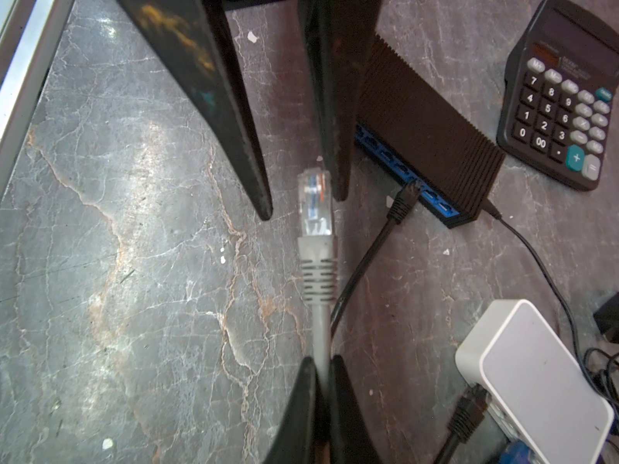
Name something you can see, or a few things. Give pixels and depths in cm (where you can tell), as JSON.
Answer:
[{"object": "black cable", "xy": [402, 203]}, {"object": "grey cable", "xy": [320, 321]}, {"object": "black ribbed switch", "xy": [428, 128], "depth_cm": 19.0}]

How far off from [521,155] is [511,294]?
120 mm

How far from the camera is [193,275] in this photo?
0.529ft

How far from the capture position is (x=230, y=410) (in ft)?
0.505

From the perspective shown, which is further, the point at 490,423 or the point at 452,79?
the point at 452,79

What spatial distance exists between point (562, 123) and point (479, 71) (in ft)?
0.294

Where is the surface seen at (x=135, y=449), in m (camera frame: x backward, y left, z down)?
(-0.141, 0.090, 0.106)

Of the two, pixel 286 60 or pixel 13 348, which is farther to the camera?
pixel 286 60

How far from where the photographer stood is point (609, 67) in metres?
0.250

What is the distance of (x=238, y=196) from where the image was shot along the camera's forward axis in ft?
0.575

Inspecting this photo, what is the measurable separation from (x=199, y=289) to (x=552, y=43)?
37.4cm

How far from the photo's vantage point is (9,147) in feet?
0.493

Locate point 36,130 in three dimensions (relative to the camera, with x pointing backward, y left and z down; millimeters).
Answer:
(-155, 158, -55)

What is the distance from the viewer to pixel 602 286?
0.241m

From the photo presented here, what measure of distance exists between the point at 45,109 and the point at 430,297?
0.276 meters

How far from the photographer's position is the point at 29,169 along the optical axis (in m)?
0.151

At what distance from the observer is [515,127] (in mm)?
227

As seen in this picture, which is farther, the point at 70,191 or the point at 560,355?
the point at 560,355
